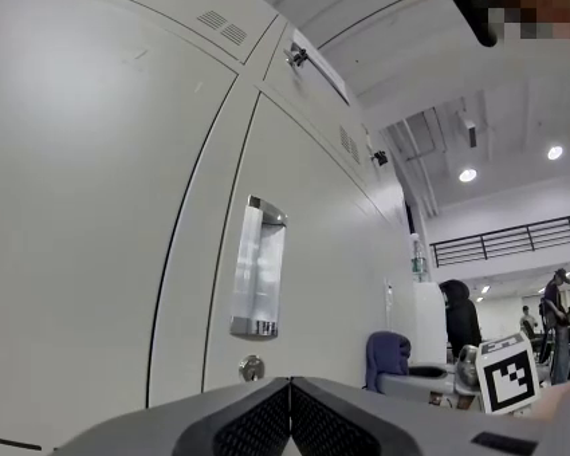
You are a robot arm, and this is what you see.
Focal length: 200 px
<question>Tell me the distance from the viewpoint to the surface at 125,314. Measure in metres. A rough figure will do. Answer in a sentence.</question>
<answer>It's 0.08 m away.</answer>
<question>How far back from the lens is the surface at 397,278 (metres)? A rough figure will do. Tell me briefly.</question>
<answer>Approximately 0.41 m.</answer>
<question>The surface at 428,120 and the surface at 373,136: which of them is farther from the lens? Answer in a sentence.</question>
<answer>I think the surface at 428,120.</answer>
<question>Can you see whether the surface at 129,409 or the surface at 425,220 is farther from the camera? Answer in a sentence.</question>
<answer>The farther one is the surface at 425,220.</answer>
